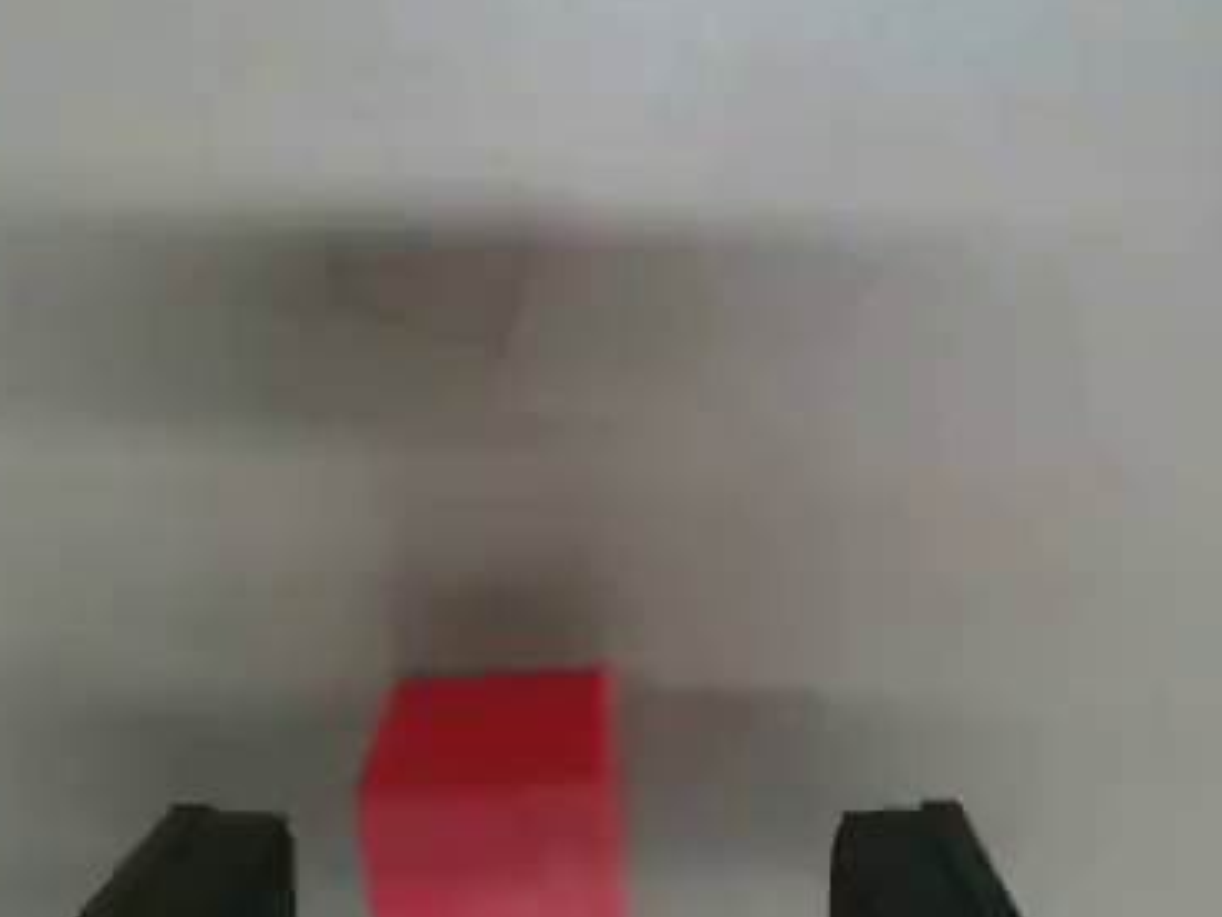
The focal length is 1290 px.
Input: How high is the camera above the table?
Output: The camera is at 18.8 cm.
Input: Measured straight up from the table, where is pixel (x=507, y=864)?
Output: Its height is 3.4 cm.
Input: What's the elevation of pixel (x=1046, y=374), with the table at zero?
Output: Its height is 0.0 cm.
